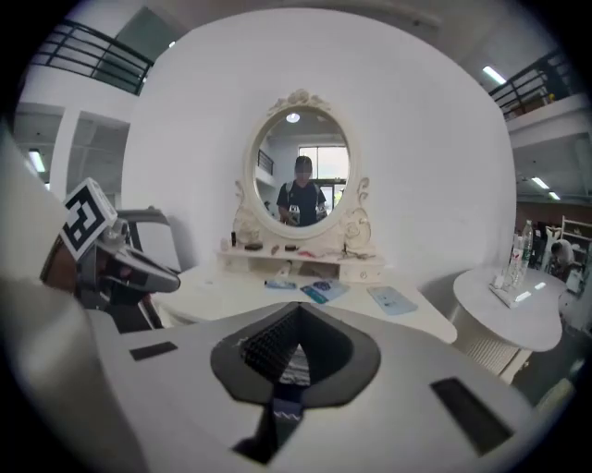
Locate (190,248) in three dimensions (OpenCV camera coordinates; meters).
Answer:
(-0.675, 0.079, 0.738)

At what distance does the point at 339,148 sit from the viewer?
0.548m

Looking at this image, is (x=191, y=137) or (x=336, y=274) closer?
(x=336, y=274)

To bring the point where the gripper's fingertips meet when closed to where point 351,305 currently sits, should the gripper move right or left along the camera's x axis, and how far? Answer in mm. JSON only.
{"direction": "right", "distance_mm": 160}

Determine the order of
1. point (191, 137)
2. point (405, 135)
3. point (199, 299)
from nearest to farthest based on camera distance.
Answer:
point (199, 299) → point (405, 135) → point (191, 137)

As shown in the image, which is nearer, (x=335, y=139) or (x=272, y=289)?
(x=272, y=289)

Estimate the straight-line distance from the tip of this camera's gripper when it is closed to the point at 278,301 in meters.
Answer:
0.331

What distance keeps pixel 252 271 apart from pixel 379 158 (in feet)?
2.407

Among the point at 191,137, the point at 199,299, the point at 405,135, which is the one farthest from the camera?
the point at 191,137

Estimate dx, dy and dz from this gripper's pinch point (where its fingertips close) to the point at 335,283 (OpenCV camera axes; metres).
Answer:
(0.141, 0.121, 0.388)

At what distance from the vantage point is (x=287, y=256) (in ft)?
1.764

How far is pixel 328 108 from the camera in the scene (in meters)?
0.485

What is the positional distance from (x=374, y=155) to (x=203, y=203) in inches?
34.69

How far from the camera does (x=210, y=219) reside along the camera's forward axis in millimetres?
681

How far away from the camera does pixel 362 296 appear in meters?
0.411

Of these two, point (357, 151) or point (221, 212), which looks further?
point (221, 212)

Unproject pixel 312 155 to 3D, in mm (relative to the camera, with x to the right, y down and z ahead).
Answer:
(59, -365, 579)

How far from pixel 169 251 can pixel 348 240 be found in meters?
0.927

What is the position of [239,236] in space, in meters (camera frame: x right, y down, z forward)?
(-0.293, -0.001, 0.653)

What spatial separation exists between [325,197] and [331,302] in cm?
42.6

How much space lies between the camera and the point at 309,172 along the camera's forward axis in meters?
0.595

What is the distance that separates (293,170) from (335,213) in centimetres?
27.4

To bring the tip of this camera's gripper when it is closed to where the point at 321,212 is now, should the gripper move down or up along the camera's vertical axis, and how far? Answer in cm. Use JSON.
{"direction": "up", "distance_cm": 15.7}

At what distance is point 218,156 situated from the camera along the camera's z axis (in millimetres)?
617

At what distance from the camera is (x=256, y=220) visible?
0.643m

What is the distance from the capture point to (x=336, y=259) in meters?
0.500

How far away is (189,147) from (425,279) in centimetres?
150.6
